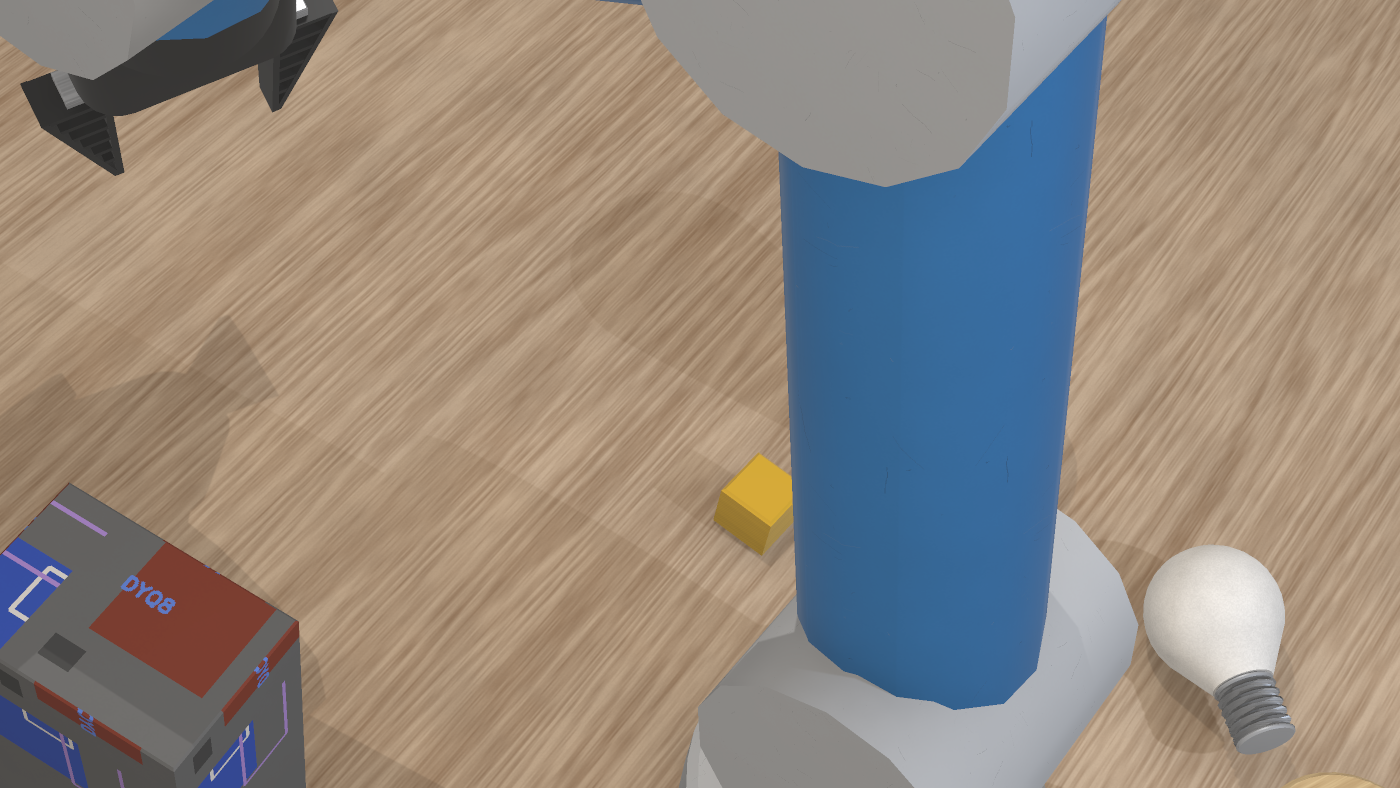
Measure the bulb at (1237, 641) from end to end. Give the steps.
Physical span ~ 6.9 cm
Opposite edges: (1169, 560), (1279, 692)
Apparent span = sqrt((1279 - 1169)**2 + (692 - 560)**2) = 172 px
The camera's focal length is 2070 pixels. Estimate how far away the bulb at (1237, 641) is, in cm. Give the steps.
Depth = focal length * physical span / apparent span = 2070 * 6.9 / 172 = 83.0 cm
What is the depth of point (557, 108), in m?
1.028
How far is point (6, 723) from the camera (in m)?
0.677
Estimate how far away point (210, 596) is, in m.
0.658
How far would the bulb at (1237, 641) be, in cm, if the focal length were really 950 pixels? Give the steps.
Depth = focal length * physical span / apparent span = 950 * 6.9 / 172 = 38.1 cm
